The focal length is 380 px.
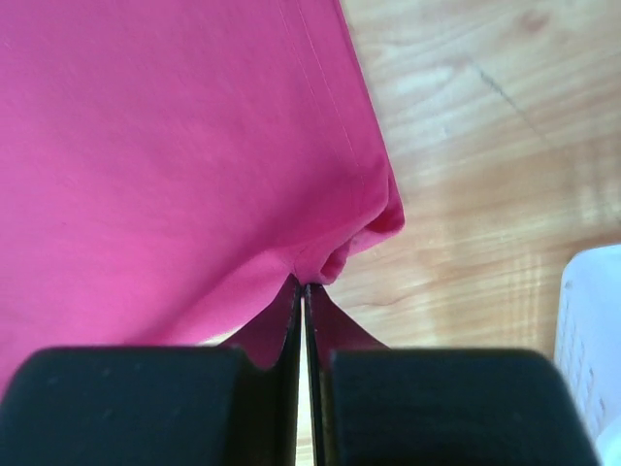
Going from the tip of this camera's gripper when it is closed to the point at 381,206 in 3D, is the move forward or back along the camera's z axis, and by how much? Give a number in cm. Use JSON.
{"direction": "forward", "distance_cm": 2.7}

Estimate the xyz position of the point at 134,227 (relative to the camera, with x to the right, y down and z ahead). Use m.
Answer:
(-0.091, -0.002, 0.199)

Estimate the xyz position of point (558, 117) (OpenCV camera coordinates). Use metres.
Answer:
(0.108, -0.048, 0.159)

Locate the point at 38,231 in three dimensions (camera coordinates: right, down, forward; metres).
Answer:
(-0.147, 0.000, 0.204)

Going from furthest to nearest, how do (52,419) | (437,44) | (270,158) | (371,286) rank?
(371,286) > (270,158) > (437,44) > (52,419)

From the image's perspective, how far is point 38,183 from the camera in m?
0.189

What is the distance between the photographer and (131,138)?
0.174m

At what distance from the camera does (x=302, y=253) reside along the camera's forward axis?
180mm

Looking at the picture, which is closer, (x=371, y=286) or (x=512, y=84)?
(x=512, y=84)

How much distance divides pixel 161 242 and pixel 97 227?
0.035m

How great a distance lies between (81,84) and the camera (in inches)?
6.40

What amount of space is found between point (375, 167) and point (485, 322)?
0.122 metres

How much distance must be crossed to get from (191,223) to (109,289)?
0.075m

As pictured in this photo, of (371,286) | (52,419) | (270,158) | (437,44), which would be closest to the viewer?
(52,419)

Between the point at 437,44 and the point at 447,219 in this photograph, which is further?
the point at 447,219

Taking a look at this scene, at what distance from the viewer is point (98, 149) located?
0.178m

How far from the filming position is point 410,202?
0.184 meters

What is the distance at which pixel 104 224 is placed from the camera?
199 millimetres

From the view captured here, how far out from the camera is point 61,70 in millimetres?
160

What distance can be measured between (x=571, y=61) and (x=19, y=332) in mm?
338

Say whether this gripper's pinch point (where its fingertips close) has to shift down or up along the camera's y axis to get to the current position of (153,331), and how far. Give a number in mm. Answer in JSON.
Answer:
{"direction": "down", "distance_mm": 42}

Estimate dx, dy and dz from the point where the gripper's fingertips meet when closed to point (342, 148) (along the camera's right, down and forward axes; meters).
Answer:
(0.017, -0.058, 0.019)

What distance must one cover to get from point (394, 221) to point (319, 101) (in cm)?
6.8

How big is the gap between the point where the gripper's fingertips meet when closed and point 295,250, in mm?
38

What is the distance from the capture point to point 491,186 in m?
0.177

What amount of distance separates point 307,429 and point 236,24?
274 millimetres

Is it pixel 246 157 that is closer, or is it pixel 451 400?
pixel 451 400
